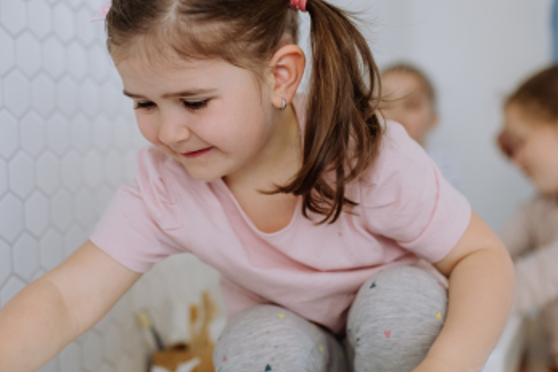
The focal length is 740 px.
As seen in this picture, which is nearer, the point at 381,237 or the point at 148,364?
the point at 381,237

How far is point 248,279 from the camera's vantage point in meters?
0.85

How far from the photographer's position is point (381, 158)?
2.56 ft

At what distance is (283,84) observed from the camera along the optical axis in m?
0.74

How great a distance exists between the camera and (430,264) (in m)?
0.86

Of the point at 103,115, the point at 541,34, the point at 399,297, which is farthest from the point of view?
the point at 541,34

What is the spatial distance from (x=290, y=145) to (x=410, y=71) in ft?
4.08

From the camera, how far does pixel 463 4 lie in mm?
2390

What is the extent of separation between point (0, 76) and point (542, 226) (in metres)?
1.16

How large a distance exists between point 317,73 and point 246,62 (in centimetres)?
8

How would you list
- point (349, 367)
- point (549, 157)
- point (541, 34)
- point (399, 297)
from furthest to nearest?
point (541, 34), point (549, 157), point (349, 367), point (399, 297)

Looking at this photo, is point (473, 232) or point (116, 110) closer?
point (473, 232)

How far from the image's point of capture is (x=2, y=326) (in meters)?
0.66

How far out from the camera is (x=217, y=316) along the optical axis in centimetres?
129

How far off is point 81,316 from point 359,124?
34 centimetres

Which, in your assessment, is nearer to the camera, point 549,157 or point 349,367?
point 349,367

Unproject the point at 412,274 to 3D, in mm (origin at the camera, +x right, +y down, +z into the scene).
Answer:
(138, 92, 775)

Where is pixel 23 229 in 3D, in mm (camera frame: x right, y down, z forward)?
(-320, 54, 914)

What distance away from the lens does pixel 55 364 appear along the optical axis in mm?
950

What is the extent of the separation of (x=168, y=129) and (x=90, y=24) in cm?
45

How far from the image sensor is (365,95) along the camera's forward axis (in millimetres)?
762

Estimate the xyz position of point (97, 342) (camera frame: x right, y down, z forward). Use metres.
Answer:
(-0.26, 0.22, 1.03)

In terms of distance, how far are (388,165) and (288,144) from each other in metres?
0.11
